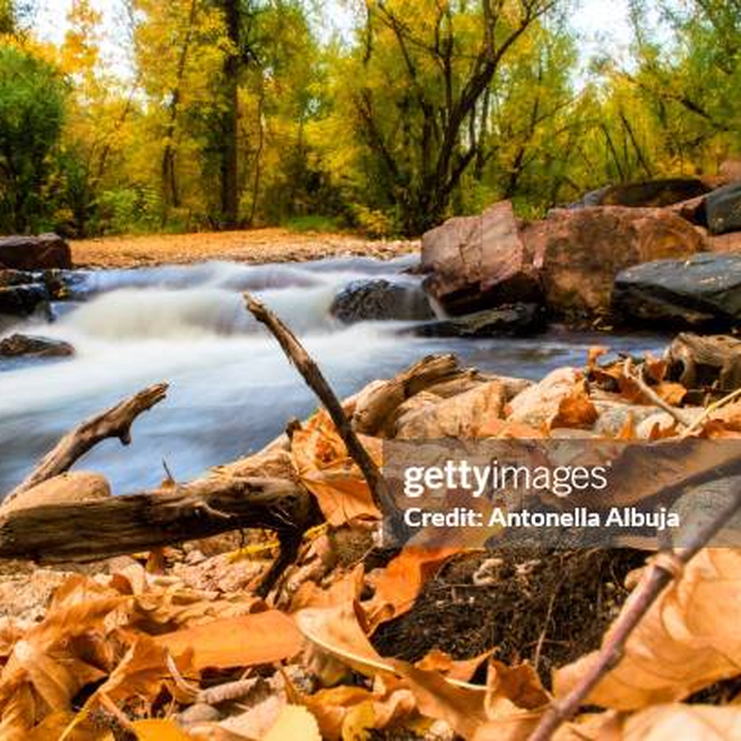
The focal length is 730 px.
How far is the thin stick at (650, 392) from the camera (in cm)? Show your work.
Endpoints: (623, 363), (690, 429)
True size ~ 14.5 cm
Size in pixels = sqrt((690 - 623)**2 + (429 - 363)**2) = 94 px
Distance = focal length * true size / size in pixels = 730 * 14.5 / 94 = 112.6 cm
